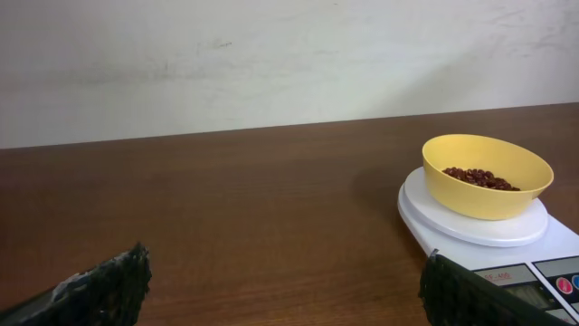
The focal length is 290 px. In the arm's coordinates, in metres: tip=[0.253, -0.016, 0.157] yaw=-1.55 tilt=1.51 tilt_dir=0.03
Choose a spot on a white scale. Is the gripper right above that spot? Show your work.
White scale: at (519, 250)
Where the gripper would land: below the image
Error right in the image ~ 0.213 m
Error up in the image ~ 0.139 m
Image right, in the arm's axes = (cos(yaw), sin(yaw)) = (cos(-1.55), sin(-1.55)) = (0.021, -1.000)
Image up, in the arm's axes = (-sin(yaw), cos(yaw)) = (1.000, 0.021)
Move = error right * image right + error up * image up = 0.213 * (0.021, -1.000) + 0.139 * (1.000, 0.021) = (0.143, -0.210) m
New position = tip + move = (0.253, -0.016) + (0.143, -0.210) = (0.396, -0.226) m
Length of the move = sqrt(0.143**2 + (-0.210)**2) = 0.254 m
Lined up (within 0.02 m)? 0.254 >= 0.02, so no
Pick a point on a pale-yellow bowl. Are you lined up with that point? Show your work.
Pale-yellow bowl: at (461, 150)
Where the gripper would land: below the image
Error right in the image ~ 0.206 m
Error up in the image ~ 0.259 m
Image right, in the arm's axes = (cos(yaw), sin(yaw)) = (cos(-1.55), sin(-1.55)) = (0.021, -1.000)
Image up, in the arm's axes = (-sin(yaw), cos(yaw)) = (1.000, 0.021)
Move = error right * image right + error up * image up = 0.206 * (0.021, -1.000) + 0.259 * (1.000, 0.021) = (0.263, -0.201) m
New position = tip + move = (0.253, -0.016) + (0.263, -0.201) = (0.516, -0.217) m
Length of the move = sqrt(0.263**2 + (-0.201)**2) = 0.331 m
Lined up (within 0.02 m)? 0.331 >= 0.02, so no
